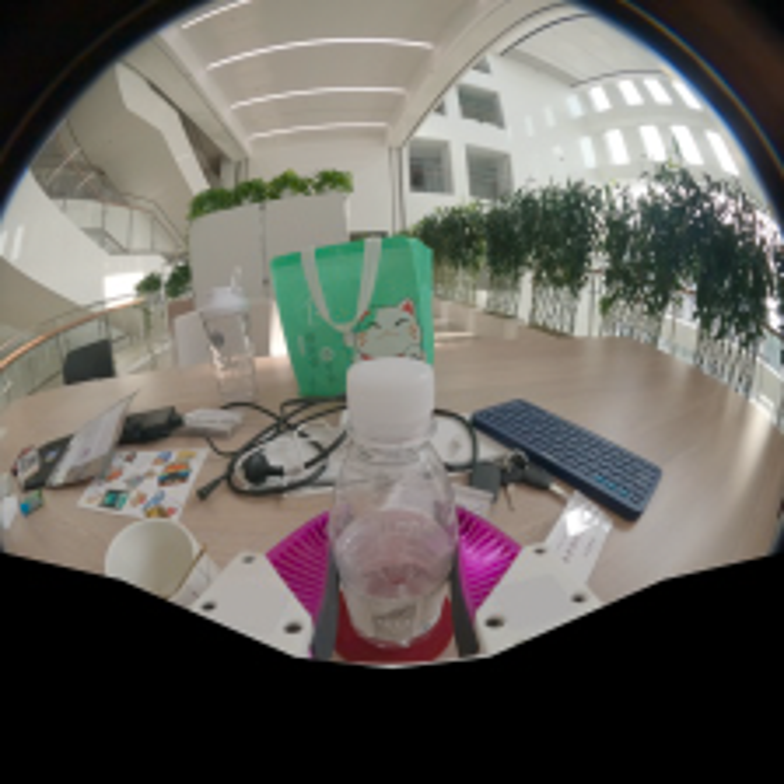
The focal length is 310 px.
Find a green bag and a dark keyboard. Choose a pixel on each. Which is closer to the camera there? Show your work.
Green bag: pixel (337, 306), depth ≈ 45.0 cm
Dark keyboard: pixel (610, 474), depth ≈ 26.5 cm
Comparison: 26.5 < 45.0
Answer: dark keyboard
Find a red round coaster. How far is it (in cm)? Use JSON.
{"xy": [348, 645], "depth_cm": 14.3}
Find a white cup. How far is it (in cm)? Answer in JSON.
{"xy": [162, 558], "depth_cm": 14.1}
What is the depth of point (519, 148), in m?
4.939
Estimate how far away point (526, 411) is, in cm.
41.6
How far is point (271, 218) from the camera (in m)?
2.284
